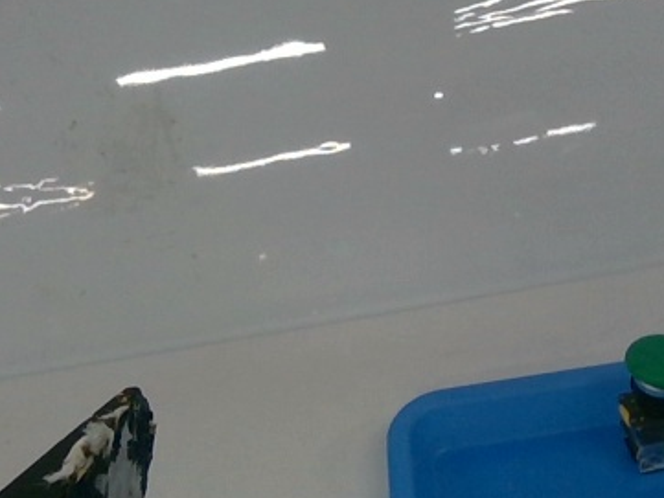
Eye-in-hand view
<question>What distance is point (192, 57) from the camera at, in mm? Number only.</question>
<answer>574</answer>
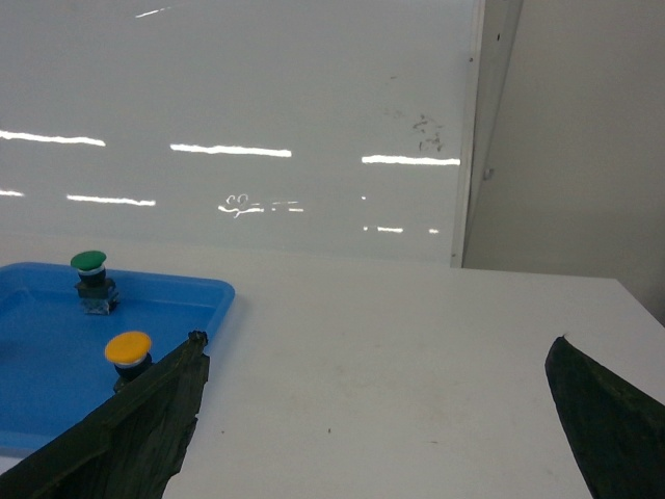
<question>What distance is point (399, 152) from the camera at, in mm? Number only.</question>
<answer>669</answer>
